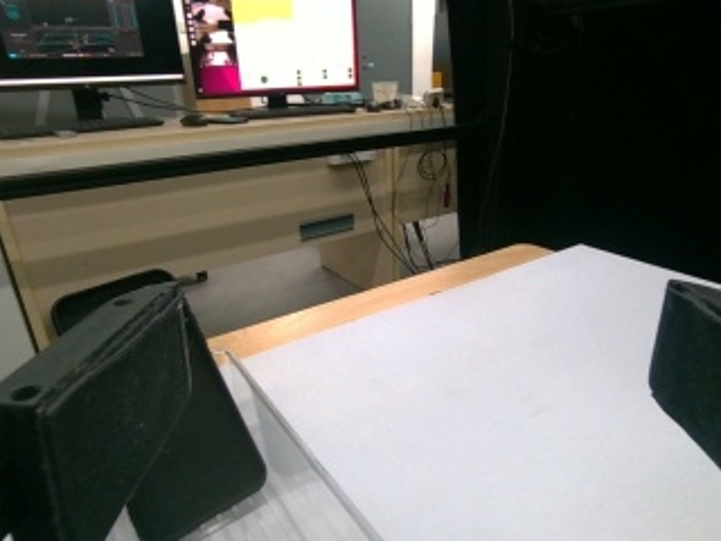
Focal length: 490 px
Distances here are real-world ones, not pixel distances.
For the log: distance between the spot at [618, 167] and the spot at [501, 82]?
~43.4 cm.
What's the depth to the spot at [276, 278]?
~223.8 cm.
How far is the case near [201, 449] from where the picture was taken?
~30.2 cm.
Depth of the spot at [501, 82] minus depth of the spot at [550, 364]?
~103.4 cm.
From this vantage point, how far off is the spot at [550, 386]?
~40.5 cm.
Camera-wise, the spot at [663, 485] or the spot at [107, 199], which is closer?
The spot at [663, 485].
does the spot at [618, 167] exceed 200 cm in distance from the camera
No.
